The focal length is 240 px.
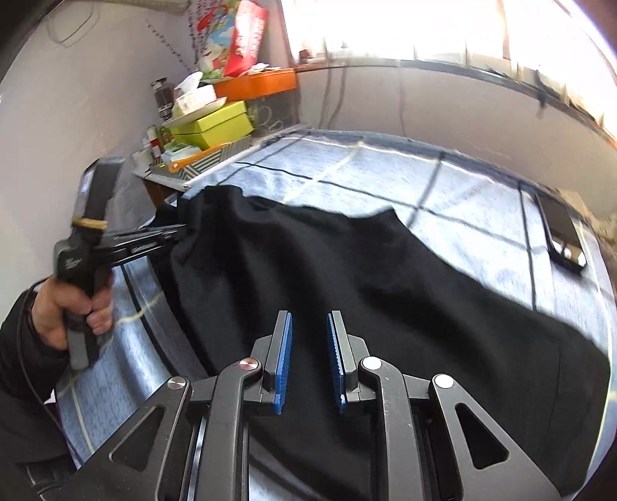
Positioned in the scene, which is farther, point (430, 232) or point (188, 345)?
point (430, 232)

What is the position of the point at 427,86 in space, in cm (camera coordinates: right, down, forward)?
(30.8, -44.2, 43.1)

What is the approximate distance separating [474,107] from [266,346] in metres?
0.660

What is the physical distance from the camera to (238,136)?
0.579m

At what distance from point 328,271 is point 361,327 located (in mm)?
59

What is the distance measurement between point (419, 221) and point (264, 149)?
1.314 feet

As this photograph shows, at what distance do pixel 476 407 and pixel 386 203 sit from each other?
0.273 m

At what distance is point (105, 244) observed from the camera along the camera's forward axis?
0.154 meters

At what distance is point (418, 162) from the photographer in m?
0.357

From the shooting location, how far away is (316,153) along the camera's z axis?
1.476 ft

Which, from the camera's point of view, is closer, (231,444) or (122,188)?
(231,444)

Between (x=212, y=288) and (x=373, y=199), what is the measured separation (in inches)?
8.87

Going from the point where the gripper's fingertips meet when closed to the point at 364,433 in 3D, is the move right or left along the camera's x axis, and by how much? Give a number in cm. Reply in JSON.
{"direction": "right", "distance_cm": 3.3}

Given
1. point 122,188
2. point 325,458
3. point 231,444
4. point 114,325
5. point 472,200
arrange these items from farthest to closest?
point 122,188, point 472,200, point 114,325, point 325,458, point 231,444

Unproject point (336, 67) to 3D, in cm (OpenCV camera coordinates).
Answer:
(8.9, -57.6, 54.1)

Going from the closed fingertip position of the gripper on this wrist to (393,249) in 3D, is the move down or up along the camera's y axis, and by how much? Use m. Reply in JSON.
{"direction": "up", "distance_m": 0.045}

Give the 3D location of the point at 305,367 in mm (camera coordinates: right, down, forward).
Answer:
(-1, 75, 152)

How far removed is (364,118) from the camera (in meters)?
0.606

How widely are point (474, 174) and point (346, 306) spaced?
0.337 m

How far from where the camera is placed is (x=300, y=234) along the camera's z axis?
235mm

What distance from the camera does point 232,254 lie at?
23.5 cm

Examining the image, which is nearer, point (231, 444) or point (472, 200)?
point (231, 444)

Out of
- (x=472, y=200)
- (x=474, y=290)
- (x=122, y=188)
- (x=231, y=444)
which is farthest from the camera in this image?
(x=122, y=188)

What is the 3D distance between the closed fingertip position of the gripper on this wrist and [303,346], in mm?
43

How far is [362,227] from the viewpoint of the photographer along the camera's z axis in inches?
9.46

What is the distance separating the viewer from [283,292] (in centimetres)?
20.0

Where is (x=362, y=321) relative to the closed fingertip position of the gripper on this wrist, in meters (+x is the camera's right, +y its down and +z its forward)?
(0.040, 0.010, 0.039)
